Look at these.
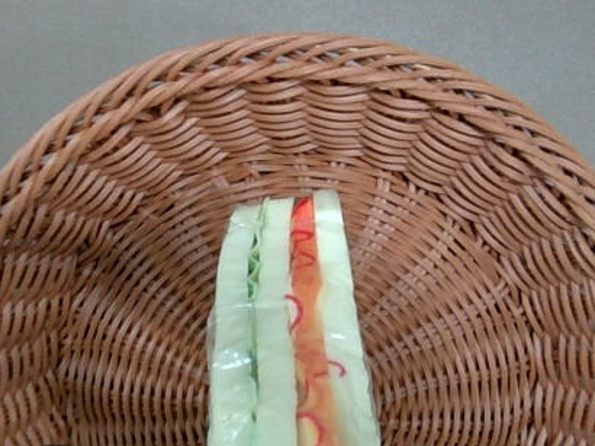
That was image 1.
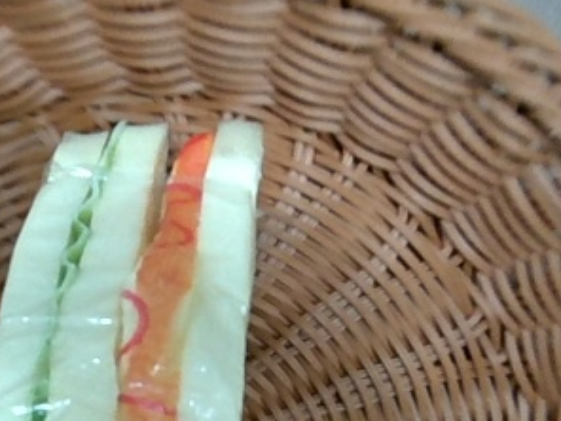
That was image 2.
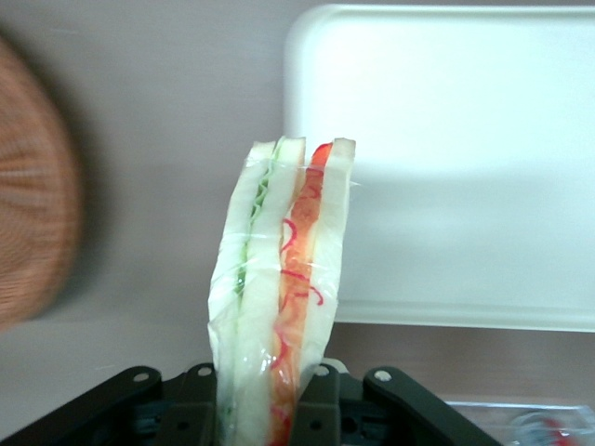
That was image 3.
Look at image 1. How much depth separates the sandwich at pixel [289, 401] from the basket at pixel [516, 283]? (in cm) 8.2cm
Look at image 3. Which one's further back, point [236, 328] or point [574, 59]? Point [574, 59]
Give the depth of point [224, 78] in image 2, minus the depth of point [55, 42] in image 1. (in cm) -6.1cm
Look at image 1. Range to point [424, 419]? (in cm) 25.1cm
